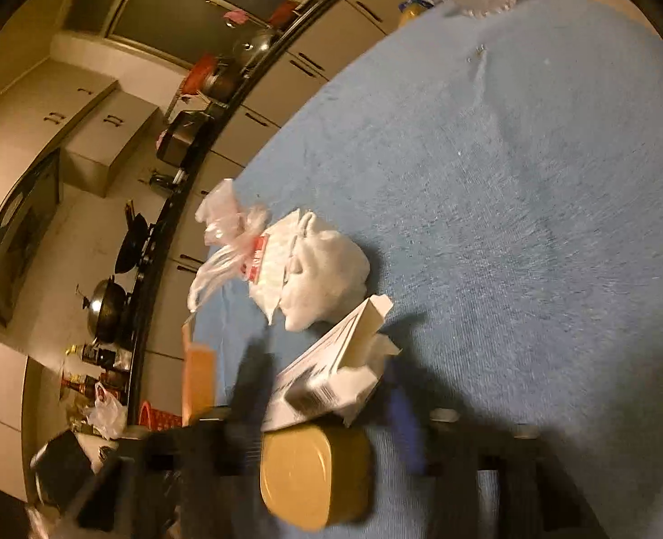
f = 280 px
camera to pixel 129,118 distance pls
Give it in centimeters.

129.5 cm.

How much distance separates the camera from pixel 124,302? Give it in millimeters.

978 mm.

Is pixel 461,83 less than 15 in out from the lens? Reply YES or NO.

YES.

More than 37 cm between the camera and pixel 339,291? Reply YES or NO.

NO.

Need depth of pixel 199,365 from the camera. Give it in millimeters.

195 mm.

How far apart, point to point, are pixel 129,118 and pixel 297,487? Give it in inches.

83.7 in.

